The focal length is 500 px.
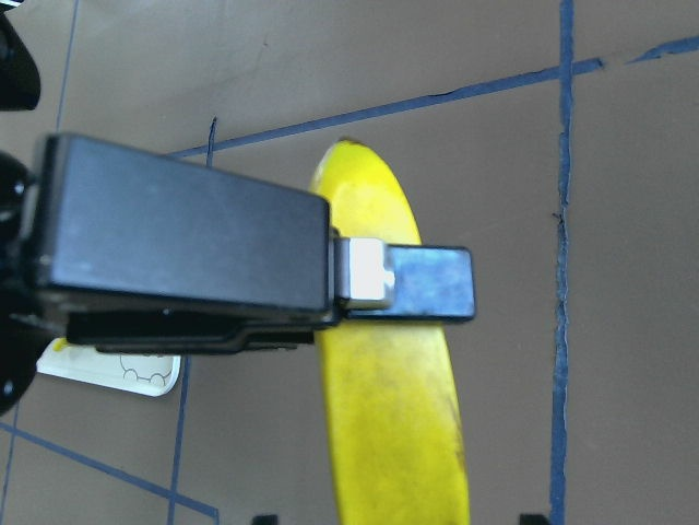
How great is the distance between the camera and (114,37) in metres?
0.78

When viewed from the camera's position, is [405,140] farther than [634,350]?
Yes

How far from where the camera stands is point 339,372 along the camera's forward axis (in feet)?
0.44

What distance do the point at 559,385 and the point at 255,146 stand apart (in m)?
0.39

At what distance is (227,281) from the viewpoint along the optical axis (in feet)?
0.32

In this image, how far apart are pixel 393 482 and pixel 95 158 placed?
10.2 centimetres

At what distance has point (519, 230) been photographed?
0.38 metres

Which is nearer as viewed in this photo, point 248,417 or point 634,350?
point 634,350

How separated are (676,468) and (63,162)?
0.36 m

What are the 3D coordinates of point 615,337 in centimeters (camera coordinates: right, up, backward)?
(17.4, -5.0, -33.1)

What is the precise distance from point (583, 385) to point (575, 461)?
50 millimetres

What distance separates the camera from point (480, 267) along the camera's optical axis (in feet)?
1.28

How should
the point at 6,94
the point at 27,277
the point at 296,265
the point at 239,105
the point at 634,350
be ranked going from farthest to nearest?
the point at 239,105 > the point at 634,350 > the point at 6,94 > the point at 296,265 > the point at 27,277

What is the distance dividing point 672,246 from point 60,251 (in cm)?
34.6

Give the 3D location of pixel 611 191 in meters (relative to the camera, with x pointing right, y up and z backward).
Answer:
(0.178, 0.047, -0.345)

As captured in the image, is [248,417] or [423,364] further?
[248,417]

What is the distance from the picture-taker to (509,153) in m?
0.39

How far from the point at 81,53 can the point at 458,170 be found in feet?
2.39

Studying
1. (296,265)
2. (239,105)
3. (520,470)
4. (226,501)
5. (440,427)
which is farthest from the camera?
(239,105)

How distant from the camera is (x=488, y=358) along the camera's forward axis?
0.38 m

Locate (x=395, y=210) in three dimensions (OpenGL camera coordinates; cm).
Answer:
(1.3, 1.4, -14.3)

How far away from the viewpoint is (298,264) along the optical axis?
0.11m

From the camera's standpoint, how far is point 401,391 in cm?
13.3
